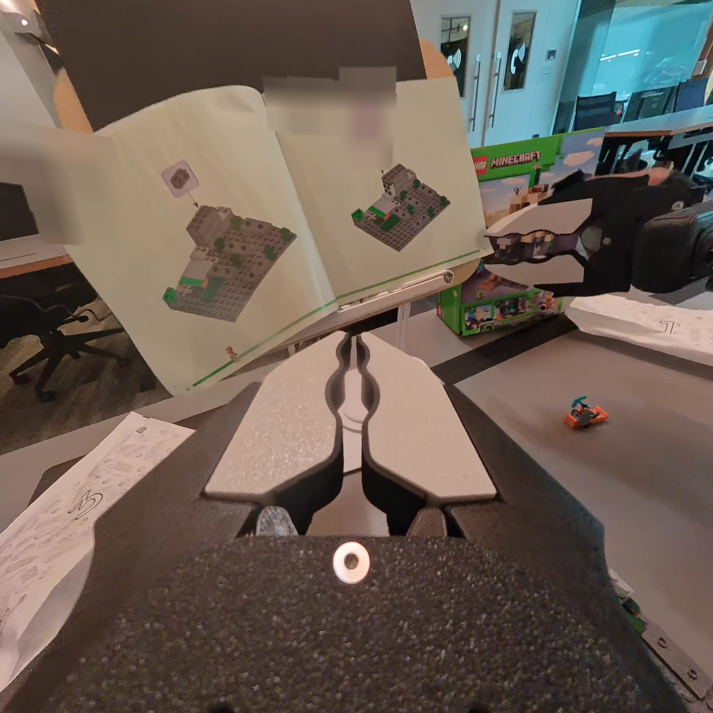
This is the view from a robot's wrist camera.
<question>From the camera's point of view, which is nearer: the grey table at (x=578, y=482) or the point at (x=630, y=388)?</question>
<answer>grey table at (x=578, y=482)</answer>
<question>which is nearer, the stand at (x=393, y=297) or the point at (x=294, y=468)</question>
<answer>point at (x=294, y=468)</answer>
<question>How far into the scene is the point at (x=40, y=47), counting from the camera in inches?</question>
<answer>121</answer>
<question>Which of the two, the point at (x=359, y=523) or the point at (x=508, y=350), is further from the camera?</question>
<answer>point at (x=508, y=350)</answer>
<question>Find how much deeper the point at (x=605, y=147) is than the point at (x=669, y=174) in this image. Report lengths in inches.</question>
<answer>93</answer>
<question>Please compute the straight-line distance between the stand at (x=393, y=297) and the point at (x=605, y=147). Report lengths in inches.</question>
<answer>141</answer>
